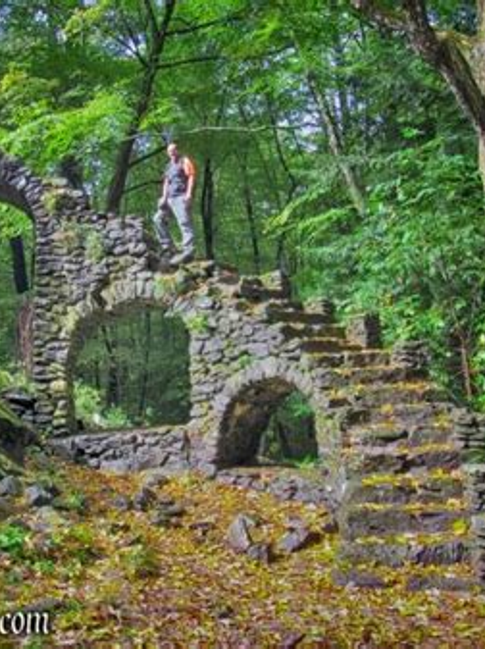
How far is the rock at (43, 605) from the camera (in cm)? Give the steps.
Edges: (23, 607), (62, 603)
Physical size: about 24.0 cm
Size in the image = sqrt((62 - 23)^2 + (607 - 603)^2) = 39 px
Focal length: about 690 px
Distance = focal length * physical size / size in the image = 690 * 24.0 / 39 = 424.6 cm
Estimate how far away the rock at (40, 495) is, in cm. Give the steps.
Edges: (24, 495), (54, 495)
Physical size: about 26.3 cm
Size in the image = 54 - 24 = 30 px
Distance = focal length * physical size / size in the image = 690 * 26.3 / 30 = 604.9 cm
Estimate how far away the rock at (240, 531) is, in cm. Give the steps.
Edges: (240, 514), (240, 552)
Physical size: about 36.4 cm
Size in the image = 552 - 514 = 38 px
Distance = focal length * physical size / size in the image = 690 * 36.4 / 38 = 660.9 cm
